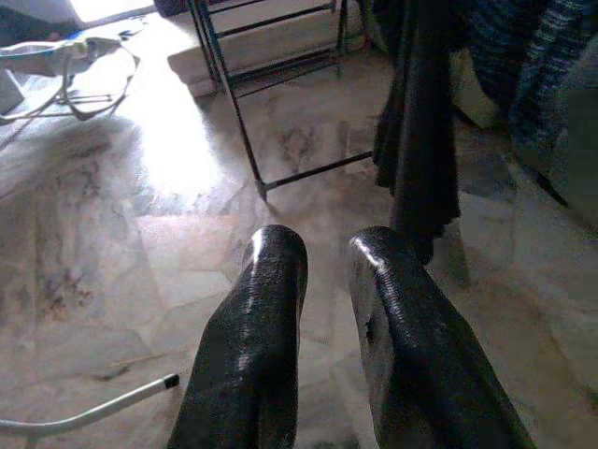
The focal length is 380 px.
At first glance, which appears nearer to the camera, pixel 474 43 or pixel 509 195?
pixel 474 43

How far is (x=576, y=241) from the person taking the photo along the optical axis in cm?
91.7

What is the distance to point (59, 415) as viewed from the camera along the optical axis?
801 millimetres

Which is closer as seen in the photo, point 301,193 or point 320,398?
point 320,398

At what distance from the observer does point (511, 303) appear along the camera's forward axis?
847 mm

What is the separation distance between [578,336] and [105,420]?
1.00 m

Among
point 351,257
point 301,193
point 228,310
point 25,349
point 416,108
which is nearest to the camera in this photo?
point 228,310

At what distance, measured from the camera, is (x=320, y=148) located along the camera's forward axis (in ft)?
4.42

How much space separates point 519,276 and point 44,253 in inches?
52.27

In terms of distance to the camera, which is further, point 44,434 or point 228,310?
point 44,434

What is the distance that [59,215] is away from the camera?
1272mm

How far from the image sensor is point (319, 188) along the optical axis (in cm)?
118.9

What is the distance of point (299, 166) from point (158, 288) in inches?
23.38

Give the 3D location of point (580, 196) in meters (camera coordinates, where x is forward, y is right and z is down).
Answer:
(0.871, 0.644, -0.066)

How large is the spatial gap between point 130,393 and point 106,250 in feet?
1.70

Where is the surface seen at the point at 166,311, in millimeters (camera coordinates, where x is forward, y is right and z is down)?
(943, -336, 216)

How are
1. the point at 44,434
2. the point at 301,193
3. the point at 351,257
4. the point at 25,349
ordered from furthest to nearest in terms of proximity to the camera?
1. the point at 301,193
2. the point at 25,349
3. the point at 44,434
4. the point at 351,257

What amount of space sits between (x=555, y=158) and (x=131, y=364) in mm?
1106

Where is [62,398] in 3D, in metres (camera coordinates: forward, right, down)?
(0.827, -0.525, 0.380)

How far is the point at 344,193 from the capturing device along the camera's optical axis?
1.16 metres

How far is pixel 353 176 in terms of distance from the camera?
3.965 feet

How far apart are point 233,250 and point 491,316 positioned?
2.169 ft

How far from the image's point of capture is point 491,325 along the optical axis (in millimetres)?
823
